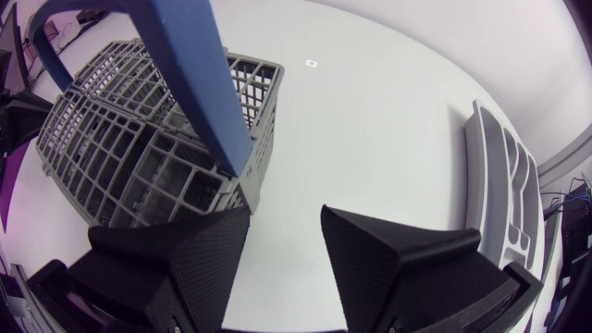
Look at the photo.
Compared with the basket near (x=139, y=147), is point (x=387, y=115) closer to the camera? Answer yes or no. No
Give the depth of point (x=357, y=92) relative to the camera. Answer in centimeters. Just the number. 29.4
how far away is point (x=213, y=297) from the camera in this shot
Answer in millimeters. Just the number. 61
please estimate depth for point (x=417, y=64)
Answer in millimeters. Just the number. 357
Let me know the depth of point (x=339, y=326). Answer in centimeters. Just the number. 15.9
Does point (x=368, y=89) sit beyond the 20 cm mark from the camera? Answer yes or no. Yes
